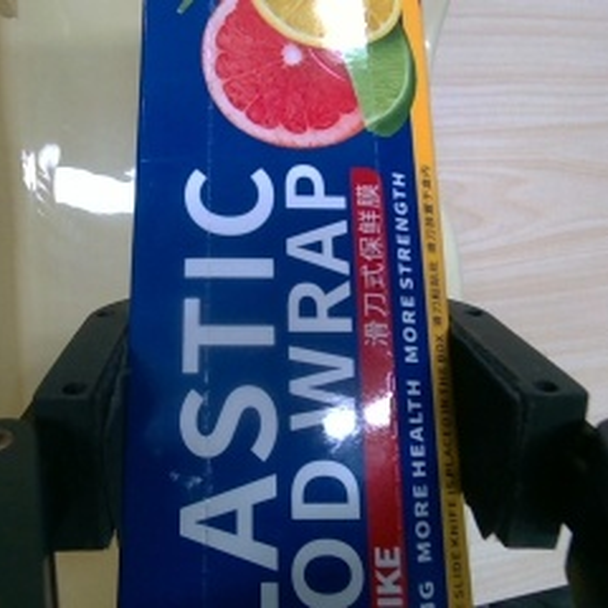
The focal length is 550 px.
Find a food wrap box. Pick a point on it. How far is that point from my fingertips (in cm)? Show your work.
Where the fingertips would meet: at (277, 340), depth ≈ 11.4 cm
Food wrap box: at (292, 500), depth ≈ 8.2 cm
Forward = object depth - fingertip depth = 8.2 - 11.4 = -3.2 cm
Right of the fingertips ≈ 0.0 cm
Down from the fingertips ≈ 2.2 cm
Straight-line distance = sqrt(forward^2 + right^2 + down^2) = sqrt((-3.2)^2 + 0.0^2 + 2.2^2) = 3.9 cm
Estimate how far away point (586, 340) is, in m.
0.35
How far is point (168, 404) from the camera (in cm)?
8.5
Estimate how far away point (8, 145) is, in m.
0.28
